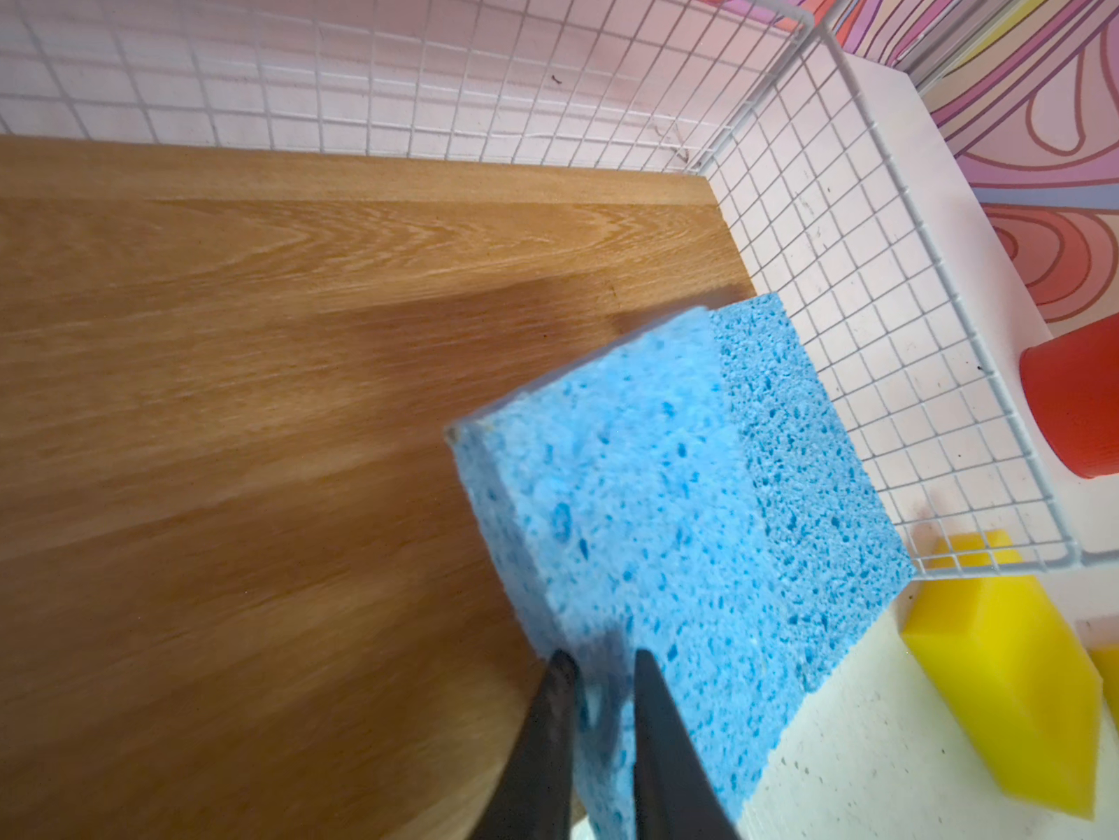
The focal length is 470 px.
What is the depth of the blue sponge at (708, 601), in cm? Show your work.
Actual size ≈ 10.4 cm
Edges: (597, 356), (774, 745)
Size in pixels = √((774 - 597)² + (745 - 356)²) = 427 px
Distance from the camera = focal length × actual size / size in pixels = 470 × 10.4 / 427 = 11.4 cm
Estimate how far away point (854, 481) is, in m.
0.18
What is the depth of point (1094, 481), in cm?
37.6
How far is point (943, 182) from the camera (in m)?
0.44
